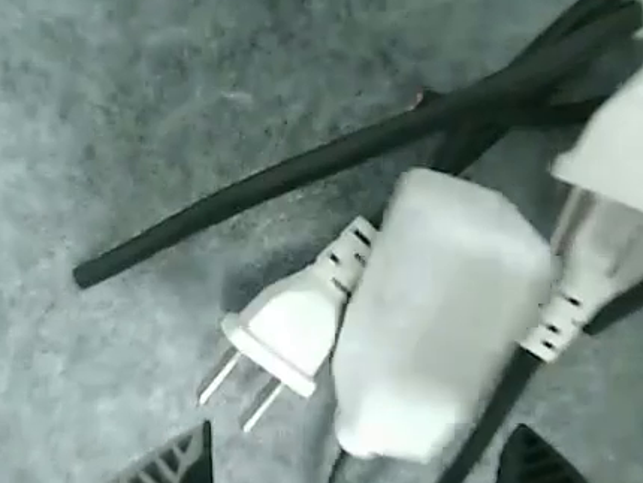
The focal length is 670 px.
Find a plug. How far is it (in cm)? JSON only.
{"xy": [289, 326], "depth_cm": 14.7}
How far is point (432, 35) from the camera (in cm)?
13.9
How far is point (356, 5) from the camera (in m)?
0.138
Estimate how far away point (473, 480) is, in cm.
16.7
